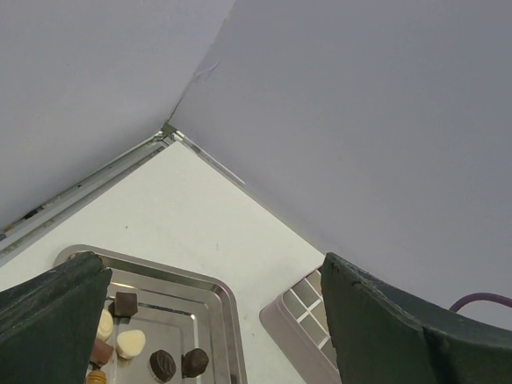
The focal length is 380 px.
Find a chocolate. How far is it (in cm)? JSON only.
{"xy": [161, 359], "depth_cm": 44.2}
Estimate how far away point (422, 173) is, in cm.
69.0
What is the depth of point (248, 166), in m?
0.82
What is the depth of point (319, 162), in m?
0.76
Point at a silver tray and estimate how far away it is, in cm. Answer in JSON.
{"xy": [187, 315], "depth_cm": 52.0}
